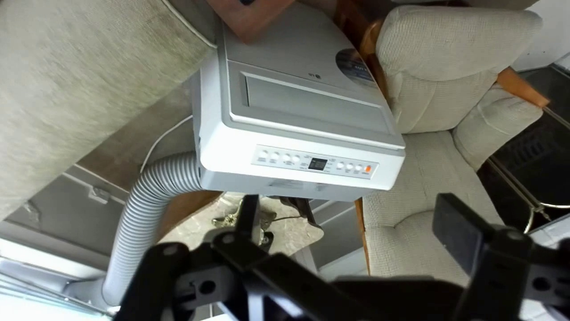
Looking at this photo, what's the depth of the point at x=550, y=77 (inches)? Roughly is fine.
70 inches.

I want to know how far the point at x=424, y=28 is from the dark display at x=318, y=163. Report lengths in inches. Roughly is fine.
25 inches.

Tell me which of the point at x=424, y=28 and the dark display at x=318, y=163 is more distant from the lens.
The point at x=424, y=28.

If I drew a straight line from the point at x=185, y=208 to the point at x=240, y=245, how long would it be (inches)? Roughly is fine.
46 inches.

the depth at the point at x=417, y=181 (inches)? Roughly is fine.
48 inches.

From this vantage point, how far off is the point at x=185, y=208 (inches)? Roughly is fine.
48 inches.

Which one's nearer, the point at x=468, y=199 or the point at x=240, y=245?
The point at x=240, y=245.

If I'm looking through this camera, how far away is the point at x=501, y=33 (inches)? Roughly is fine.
42 inches.

